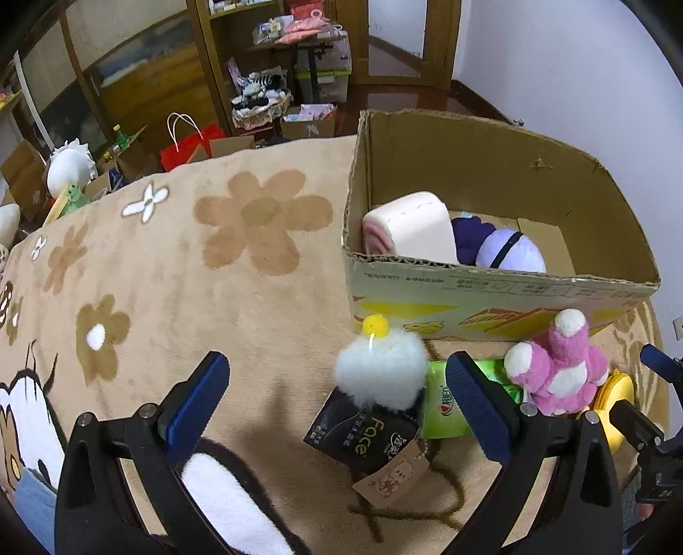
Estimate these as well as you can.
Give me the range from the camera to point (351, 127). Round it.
About 118cm.
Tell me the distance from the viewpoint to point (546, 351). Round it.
About 12cm.
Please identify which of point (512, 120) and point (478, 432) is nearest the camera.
Point (478, 432).
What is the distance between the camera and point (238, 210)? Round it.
About 28cm.
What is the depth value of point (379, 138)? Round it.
About 20cm.
